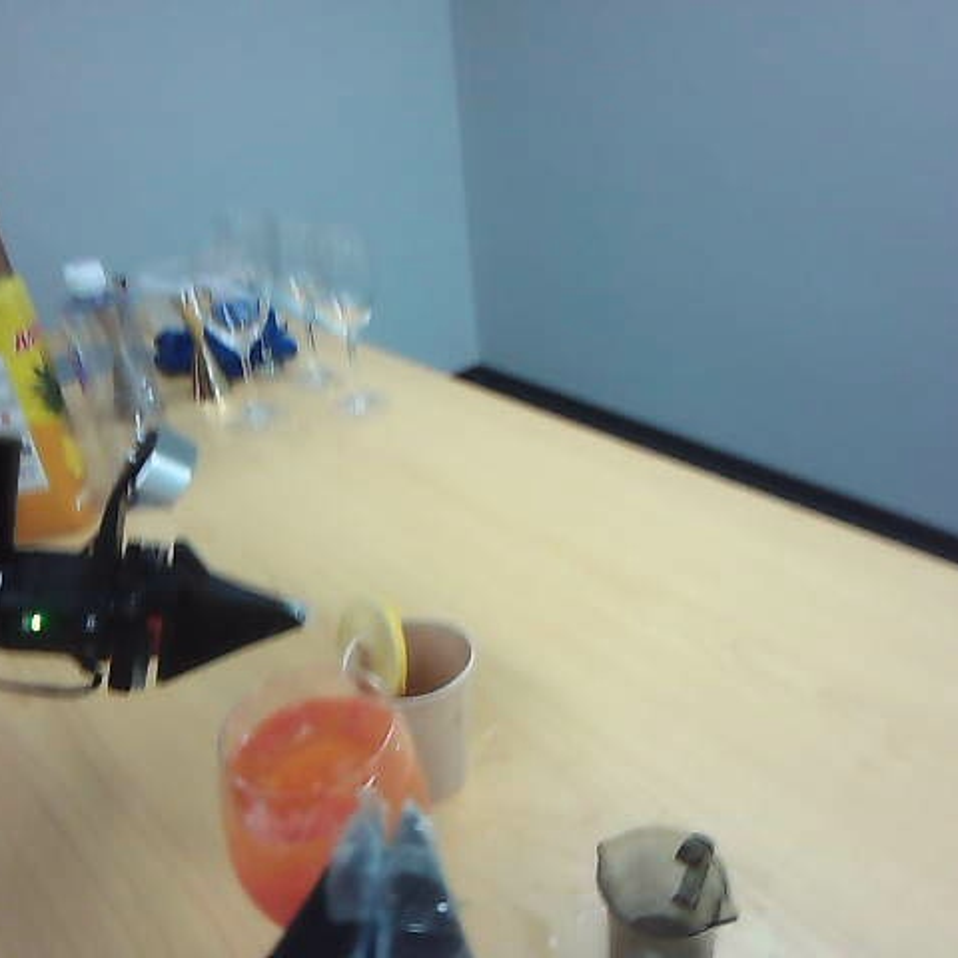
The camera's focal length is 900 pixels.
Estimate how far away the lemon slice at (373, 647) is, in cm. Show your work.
Actual span ≈ 4.0 cm
Edge pixels: (342, 647), (406, 647)
Span in pixels = 406 - 342 = 64 px
Distance from the camera = focal length * actual span / span in pixels = 900 * 4.0 / 64 = 56.2 cm
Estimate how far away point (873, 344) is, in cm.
190.9
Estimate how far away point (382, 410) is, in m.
1.042
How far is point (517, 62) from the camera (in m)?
2.321
